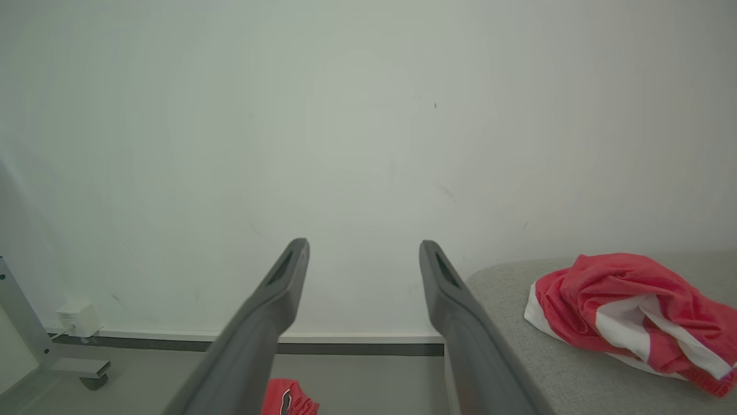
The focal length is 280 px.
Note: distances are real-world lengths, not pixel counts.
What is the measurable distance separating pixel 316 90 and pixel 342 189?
0.641 feet

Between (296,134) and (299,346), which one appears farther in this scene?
(299,346)

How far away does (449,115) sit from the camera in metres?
0.52

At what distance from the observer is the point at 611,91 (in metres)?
0.47

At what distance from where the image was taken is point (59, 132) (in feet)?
2.01

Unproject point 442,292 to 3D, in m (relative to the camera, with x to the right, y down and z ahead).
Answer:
(0.022, 0.018, 0.082)

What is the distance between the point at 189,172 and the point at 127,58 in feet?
0.81

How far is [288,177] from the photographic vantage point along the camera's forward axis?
1.954ft

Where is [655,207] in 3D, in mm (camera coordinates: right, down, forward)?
(576, -48, 532)

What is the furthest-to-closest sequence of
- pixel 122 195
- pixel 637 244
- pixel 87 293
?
1. pixel 87 293
2. pixel 122 195
3. pixel 637 244

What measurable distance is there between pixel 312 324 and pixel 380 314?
7.35 inches

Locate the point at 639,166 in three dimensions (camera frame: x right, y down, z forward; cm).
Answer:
(51.8, -12.3, 50.7)

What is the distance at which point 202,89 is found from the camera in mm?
544

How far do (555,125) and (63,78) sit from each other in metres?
1.01

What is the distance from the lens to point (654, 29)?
1.392ft

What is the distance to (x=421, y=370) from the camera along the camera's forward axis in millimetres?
702

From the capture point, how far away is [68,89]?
57.1cm

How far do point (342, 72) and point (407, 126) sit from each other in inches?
6.03

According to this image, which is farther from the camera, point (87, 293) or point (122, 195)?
point (87, 293)

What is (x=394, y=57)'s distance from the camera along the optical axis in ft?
1.61

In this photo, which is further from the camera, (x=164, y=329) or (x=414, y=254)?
(x=164, y=329)

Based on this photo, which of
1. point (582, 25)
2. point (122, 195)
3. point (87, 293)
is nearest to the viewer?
point (582, 25)

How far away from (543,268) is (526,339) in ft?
0.50
